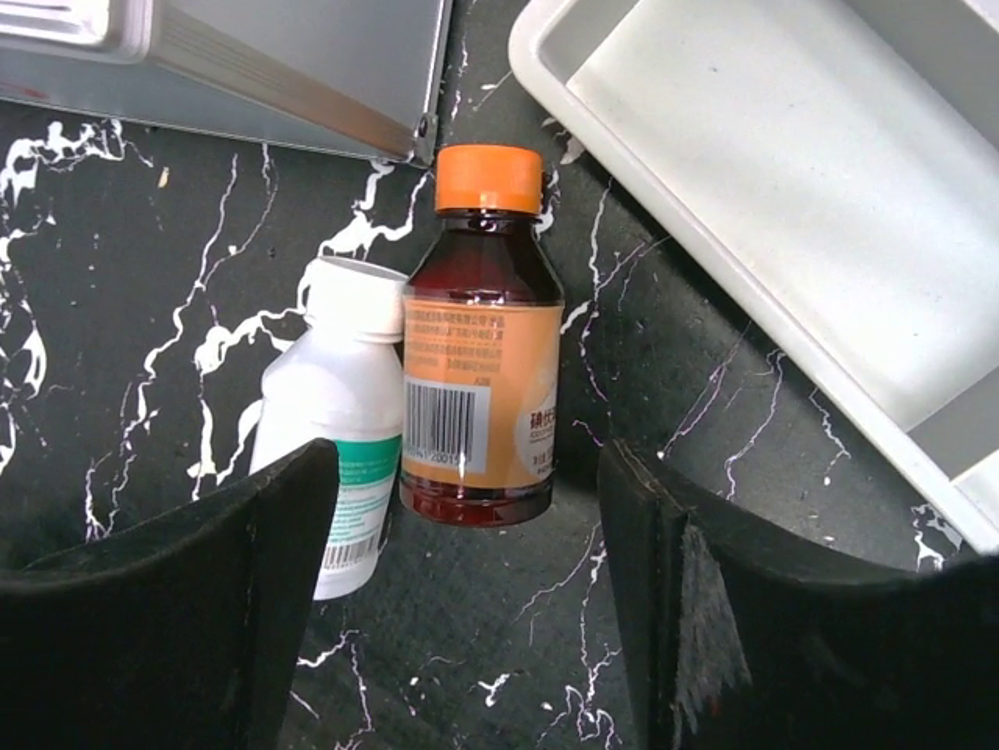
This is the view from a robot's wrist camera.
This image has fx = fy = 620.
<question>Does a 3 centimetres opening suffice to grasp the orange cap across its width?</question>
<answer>Yes</answer>
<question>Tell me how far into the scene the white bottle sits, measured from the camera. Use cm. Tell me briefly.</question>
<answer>Roughly 17.1 centimetres from the viewpoint.</answer>
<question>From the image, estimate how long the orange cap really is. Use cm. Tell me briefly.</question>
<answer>My estimate is 2.7 centimetres.</answer>
